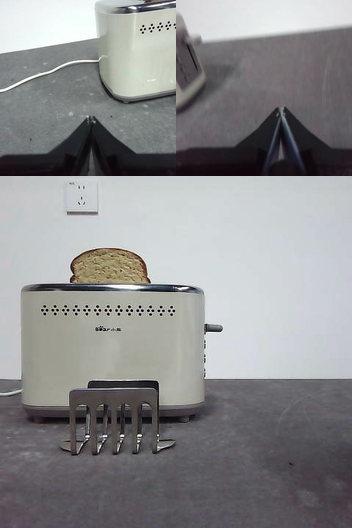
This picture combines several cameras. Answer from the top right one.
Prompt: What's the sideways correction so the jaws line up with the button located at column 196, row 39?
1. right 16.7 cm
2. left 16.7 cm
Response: 2.

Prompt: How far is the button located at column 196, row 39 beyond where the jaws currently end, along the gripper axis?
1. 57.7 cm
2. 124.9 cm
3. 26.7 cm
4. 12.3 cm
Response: 3.

